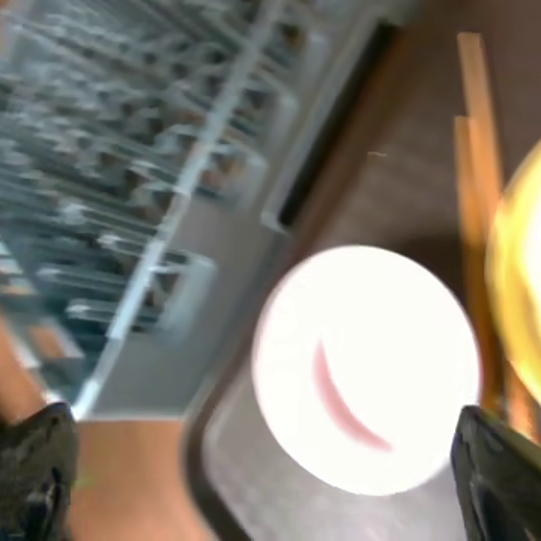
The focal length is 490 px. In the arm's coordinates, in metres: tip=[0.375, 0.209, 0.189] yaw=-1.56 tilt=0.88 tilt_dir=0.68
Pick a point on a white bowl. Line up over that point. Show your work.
White bowl: at (368, 368)
Spot straight below the gripper: (492, 406)
Gap right in the picture ≈ -0.066 m
Gap up in the picture ≈ 0.019 m
Picture right, in the arm's axes = (cos(yaw), sin(yaw)) = (cos(-1.56), sin(-1.56)) = (0.011, -1.000)
Picture up, in the arm's axes = (-sin(yaw), cos(yaw)) = (1.000, 0.011)
Move = gap right × picture right + gap up × picture up = -0.066 × (0.011, -1.000) + 0.019 × (1.000, 0.011) = (0.018, 0.066) m
New position = tip + move = (0.375, 0.209) + (0.018, 0.066) = (0.393, 0.275) m
Distance to move = √(0.018² + 0.066²) = 0.068 m
Lined up to begin with (within 0.02 m)? 0.068 ≥ 0.02, so no
